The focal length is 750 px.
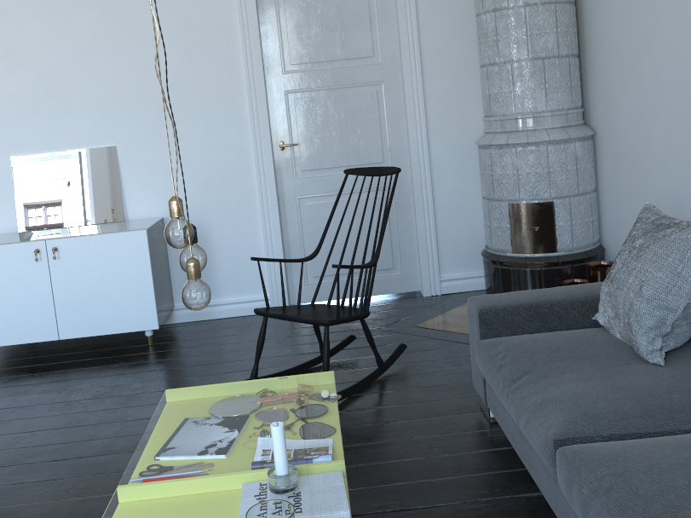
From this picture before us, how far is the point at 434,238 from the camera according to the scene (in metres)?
5.12

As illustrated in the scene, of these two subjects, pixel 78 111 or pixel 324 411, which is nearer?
pixel 78 111

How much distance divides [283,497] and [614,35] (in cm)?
765

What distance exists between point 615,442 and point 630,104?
2486 mm

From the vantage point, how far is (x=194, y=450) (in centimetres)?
901

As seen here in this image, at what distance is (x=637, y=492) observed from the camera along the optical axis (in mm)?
1791

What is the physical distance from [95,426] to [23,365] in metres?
1.29

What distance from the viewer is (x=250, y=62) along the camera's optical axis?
4830mm

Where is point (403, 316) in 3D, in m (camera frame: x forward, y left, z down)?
(4.78, -0.36, 0.36)

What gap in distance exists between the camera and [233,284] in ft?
16.9

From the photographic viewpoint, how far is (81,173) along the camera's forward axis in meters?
4.92

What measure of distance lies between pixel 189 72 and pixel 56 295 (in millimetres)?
1639

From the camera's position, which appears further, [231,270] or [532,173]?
[231,270]

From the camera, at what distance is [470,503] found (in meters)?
2.55

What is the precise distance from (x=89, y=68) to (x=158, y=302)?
4711 millimetres

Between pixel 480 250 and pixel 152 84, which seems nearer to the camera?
pixel 152 84

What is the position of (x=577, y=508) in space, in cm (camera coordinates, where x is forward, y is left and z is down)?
(192, -57, 61)

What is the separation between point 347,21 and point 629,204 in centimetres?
214

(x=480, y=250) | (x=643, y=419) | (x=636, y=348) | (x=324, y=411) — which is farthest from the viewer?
(x=324, y=411)

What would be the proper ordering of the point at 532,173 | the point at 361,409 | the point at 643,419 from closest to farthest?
1. the point at 643,419
2. the point at 361,409
3. the point at 532,173

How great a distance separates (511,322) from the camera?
3040mm

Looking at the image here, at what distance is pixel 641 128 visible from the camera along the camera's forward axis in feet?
12.9

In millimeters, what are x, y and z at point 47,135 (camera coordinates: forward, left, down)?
(4877, 1972, -818)
